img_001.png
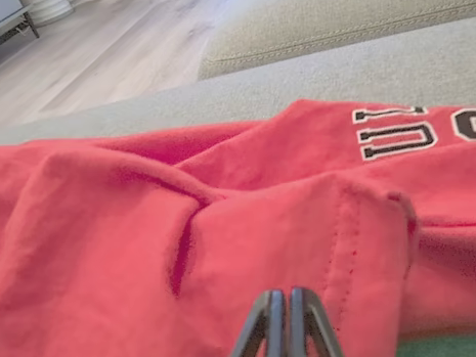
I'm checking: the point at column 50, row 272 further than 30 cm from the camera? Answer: No.
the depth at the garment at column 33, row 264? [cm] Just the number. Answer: 14.3
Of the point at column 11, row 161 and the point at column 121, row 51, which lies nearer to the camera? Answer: point at column 11, row 161
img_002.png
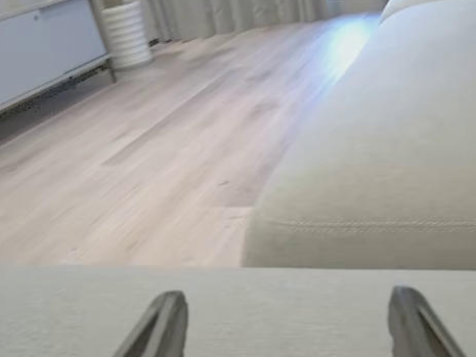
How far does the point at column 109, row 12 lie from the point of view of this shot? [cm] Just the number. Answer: 328.4
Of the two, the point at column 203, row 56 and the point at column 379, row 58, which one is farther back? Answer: point at column 203, row 56
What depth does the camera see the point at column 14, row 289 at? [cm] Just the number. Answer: 45.6
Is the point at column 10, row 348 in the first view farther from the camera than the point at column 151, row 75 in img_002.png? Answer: No.
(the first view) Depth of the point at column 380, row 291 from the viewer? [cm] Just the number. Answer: 10.1
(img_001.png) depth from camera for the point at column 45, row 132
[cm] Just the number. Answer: 40.3
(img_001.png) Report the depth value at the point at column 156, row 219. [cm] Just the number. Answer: 13.7
